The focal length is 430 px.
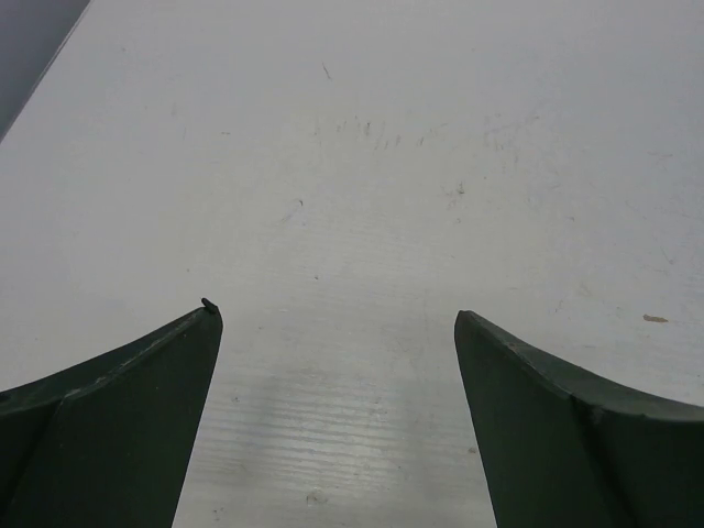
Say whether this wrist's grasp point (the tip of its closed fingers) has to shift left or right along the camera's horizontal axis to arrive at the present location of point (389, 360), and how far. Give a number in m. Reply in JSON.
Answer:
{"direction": "right", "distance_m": 0.024}

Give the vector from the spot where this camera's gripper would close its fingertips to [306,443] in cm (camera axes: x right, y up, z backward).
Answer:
(-1.4, -6.0, -4.1)

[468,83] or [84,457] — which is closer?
[84,457]

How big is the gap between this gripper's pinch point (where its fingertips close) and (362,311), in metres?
0.073

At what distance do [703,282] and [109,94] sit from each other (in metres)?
0.382

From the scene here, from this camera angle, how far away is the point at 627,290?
0.232 meters

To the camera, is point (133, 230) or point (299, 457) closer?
point (299, 457)

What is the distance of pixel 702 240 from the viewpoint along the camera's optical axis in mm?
249

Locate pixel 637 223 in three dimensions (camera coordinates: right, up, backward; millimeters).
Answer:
(170, 27, -253)

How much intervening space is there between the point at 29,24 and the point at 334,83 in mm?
235

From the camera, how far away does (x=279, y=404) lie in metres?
0.198

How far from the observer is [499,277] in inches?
9.17

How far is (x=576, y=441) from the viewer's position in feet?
0.224

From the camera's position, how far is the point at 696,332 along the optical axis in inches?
8.72

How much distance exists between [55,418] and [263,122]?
0.243m

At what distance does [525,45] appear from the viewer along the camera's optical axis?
0.327m

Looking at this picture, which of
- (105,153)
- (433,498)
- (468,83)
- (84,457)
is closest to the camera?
(84,457)

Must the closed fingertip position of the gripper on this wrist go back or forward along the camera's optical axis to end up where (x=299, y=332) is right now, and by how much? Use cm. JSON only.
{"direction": "forward", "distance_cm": 6.5}

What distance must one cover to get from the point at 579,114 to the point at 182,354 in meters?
0.298

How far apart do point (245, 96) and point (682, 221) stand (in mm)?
285

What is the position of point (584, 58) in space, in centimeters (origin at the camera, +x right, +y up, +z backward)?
(17.7, 15.8, -32.2)

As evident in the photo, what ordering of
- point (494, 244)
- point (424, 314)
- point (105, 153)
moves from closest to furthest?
point (424, 314)
point (494, 244)
point (105, 153)

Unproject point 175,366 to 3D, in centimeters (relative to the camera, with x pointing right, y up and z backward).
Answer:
(-4.6, -2.6, -11.4)

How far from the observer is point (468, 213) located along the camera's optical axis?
252 millimetres

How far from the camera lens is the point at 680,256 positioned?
0.243 m

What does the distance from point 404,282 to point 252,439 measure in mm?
107

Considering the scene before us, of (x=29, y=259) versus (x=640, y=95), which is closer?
(x=29, y=259)
